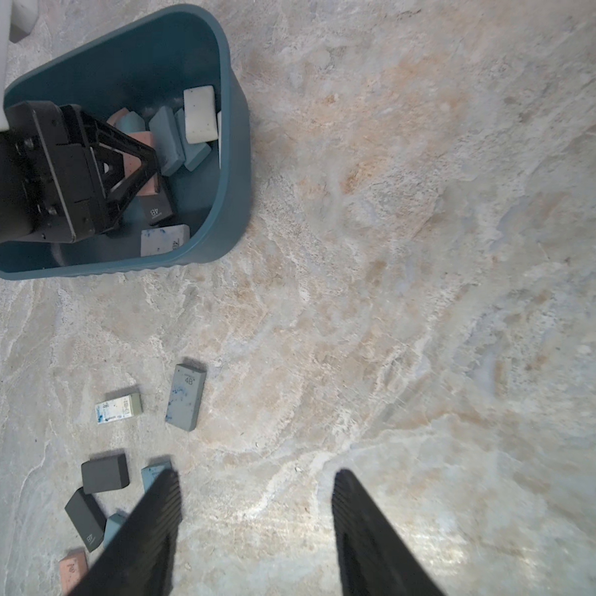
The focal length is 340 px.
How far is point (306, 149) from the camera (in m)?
0.250
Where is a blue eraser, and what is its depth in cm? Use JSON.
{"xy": [162, 125], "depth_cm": 27.3}
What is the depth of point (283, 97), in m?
0.260
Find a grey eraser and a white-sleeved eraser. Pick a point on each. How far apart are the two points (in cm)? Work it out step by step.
Grey eraser: at (188, 379), depth ≈ 26.3 cm
White-sleeved eraser: at (198, 98), depth ≈ 26.9 cm
Gap in the image plane ≈ 20.9 cm
Depth gap = 26.9 − 26.3 = 0.6 cm
Straight-line distance = √(gap in the image plane² + depth gap²) = √(20.9² + 0.6²) = 20.9 cm
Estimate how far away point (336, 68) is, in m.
0.246
